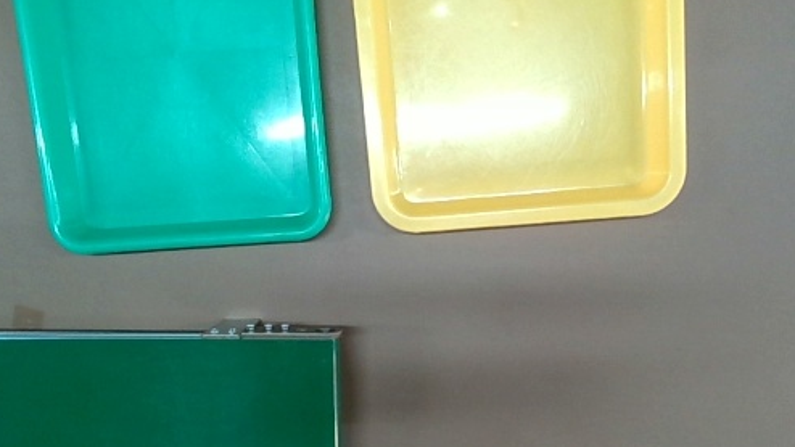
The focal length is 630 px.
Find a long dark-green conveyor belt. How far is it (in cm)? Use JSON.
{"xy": [119, 414], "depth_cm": 52.3}
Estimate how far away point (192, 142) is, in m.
0.56
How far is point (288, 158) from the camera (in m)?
0.55
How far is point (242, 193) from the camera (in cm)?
56.0
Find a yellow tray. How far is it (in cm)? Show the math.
Location: (512, 63)
Edges: (362, 68), (685, 63)
Size in the image = sqrt((685 - 362)^2 + (68 - 63)^2) = 323 px
Real size ≈ 26.7 cm
Depth = focal length * real size / size in the image = 630 * 26.7 / 323 = 52.1 cm
